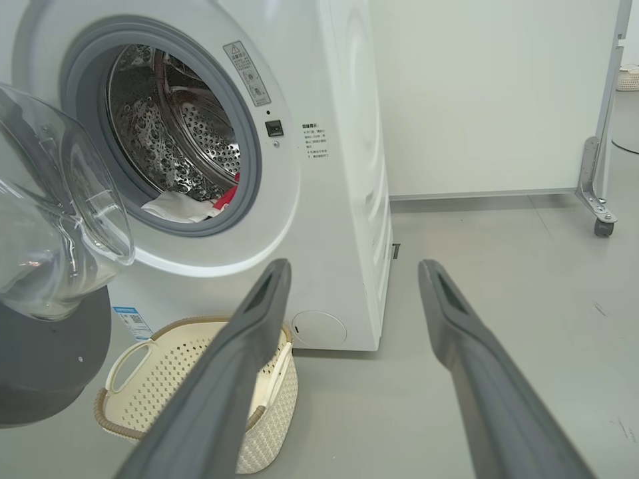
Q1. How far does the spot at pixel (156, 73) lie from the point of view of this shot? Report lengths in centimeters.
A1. I'd estimate 73.2 cm.

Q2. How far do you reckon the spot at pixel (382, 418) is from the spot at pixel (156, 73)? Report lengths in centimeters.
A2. It's about 82.3 cm.

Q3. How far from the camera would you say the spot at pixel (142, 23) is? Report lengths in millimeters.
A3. Around 446 mm.

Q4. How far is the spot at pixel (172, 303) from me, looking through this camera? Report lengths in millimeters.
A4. 707 mm, roughly.

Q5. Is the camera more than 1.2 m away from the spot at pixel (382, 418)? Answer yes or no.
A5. no

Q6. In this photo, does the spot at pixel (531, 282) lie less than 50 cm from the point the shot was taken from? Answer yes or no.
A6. no

